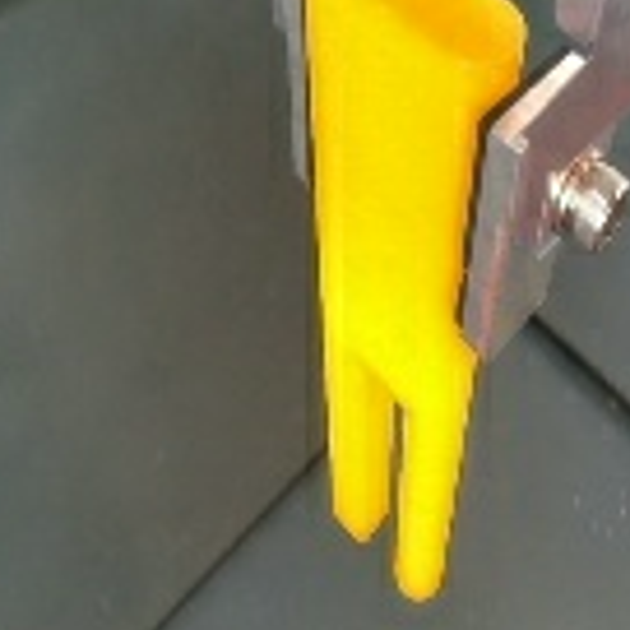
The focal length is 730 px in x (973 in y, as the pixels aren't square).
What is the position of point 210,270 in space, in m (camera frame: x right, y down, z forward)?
(-0.050, -0.016, 0.358)

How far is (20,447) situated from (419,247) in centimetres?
23.8

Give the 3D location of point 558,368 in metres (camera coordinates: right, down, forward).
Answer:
(0.142, 0.023, 0.415)

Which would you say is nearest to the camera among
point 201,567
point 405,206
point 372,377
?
point 405,206

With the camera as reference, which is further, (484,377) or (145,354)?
(484,377)

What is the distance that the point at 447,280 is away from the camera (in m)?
0.14

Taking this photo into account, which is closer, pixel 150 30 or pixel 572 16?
pixel 572 16

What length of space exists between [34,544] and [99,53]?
165mm

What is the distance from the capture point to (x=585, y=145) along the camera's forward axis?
0.360 ft

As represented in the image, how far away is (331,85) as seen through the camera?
13.3cm

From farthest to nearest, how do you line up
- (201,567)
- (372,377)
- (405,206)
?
(201,567), (372,377), (405,206)

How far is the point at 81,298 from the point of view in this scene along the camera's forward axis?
330mm

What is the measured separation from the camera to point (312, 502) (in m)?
0.38

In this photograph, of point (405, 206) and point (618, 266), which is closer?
point (405, 206)

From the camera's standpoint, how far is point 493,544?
0.37 metres

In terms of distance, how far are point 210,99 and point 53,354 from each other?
0.12m

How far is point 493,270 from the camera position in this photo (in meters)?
0.12

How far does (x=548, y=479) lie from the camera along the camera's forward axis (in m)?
0.38

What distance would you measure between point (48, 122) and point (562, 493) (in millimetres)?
285

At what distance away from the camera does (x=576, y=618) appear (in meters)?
0.34

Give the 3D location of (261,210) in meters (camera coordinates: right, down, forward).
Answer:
(-0.026, -0.039, 0.371)

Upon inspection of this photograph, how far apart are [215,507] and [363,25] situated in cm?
26.9

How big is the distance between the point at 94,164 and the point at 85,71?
30 millimetres
